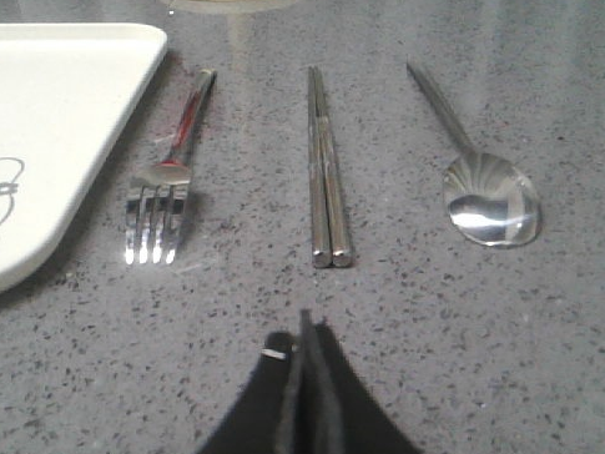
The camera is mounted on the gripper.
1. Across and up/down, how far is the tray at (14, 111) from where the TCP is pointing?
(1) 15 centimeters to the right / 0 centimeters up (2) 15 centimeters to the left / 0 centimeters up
2
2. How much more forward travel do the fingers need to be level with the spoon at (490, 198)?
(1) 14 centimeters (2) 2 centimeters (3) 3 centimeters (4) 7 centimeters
1
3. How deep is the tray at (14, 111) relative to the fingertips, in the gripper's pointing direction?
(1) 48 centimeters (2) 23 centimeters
2
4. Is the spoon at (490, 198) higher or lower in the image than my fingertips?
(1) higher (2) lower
1
